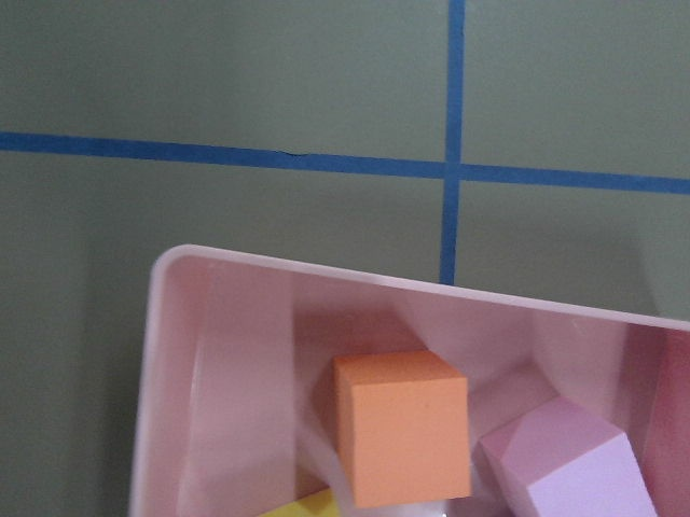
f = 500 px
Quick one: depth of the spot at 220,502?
303 mm
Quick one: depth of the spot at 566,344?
324 mm
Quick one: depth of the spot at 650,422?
338 mm
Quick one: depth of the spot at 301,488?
309 mm
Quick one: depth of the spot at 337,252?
301 mm
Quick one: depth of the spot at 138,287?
287 mm
